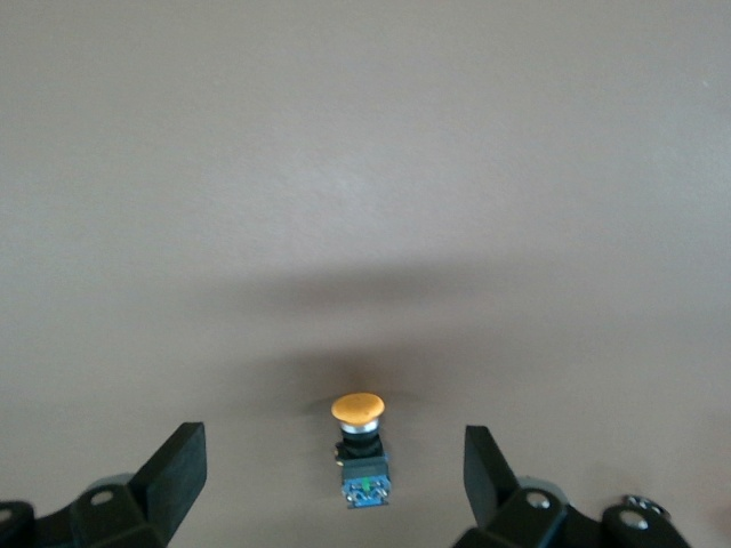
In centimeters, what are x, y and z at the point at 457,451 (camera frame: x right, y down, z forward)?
(7.2, 14.3, 35.7)

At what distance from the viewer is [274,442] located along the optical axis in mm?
351

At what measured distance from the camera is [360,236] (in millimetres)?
337

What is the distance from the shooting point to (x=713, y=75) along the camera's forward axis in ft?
1.102

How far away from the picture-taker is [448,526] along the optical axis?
36.3 centimetres

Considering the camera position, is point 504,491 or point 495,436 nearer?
point 504,491

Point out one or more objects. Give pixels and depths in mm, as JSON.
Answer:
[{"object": "button", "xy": [360, 452], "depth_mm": 326}]

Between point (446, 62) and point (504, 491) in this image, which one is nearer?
point (504, 491)

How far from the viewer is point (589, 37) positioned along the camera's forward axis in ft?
1.081

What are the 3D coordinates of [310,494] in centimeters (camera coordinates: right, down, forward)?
(-4.7, 17.8, 35.6)

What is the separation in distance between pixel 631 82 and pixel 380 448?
33.8cm

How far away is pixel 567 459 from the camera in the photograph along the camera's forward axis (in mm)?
361

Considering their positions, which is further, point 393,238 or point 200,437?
point 393,238

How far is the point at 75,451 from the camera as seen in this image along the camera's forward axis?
344 mm

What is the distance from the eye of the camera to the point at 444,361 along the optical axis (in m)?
0.349

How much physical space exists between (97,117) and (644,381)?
472 millimetres

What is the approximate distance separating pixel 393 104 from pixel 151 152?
18.3 cm

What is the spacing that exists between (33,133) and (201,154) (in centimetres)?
12.3
